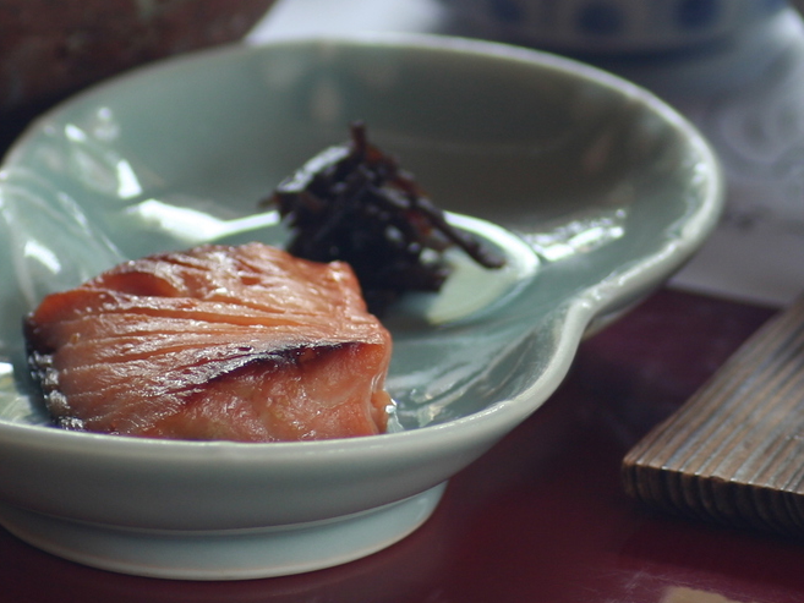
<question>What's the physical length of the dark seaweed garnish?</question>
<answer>The actual length of the dark seaweed garnish is close to 0.036 m.</answer>
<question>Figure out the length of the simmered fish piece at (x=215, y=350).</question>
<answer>The span of the simmered fish piece at (x=215, y=350) along its longest direction is 0.052 m.</answer>
